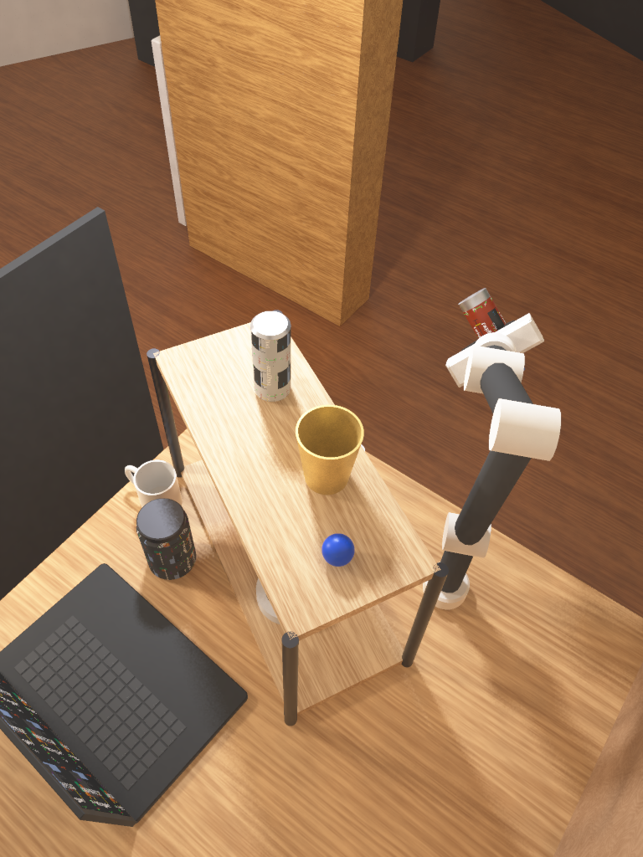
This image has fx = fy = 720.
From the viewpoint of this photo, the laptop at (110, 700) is 107.3 cm away.
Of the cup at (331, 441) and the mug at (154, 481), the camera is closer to the cup.
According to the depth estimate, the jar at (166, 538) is 109.7 cm from the camera.
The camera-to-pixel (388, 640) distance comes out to 113.8 cm.
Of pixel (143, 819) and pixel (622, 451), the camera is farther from pixel (622, 451).
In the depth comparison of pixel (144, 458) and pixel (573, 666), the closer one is pixel (573, 666).
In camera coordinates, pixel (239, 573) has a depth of 119.9 cm.
